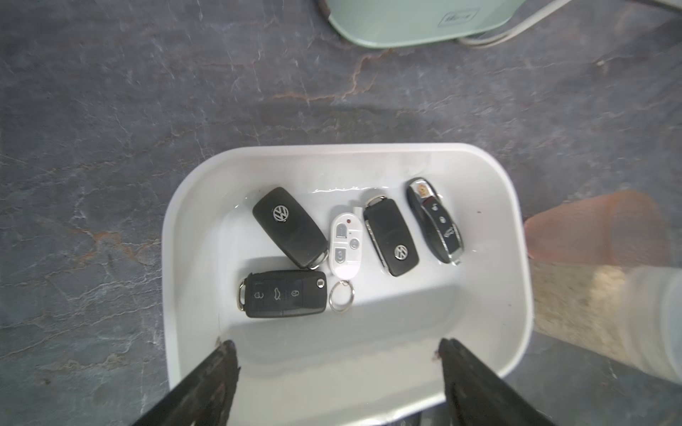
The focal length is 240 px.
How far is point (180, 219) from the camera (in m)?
0.138
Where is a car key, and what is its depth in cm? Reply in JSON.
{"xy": [280, 215], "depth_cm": 18.8}
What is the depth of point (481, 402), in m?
0.069
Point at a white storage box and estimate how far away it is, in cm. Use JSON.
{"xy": [351, 367], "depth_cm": 19.5}
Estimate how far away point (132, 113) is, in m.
0.189
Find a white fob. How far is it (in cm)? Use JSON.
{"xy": [346, 243], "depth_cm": 20.3}
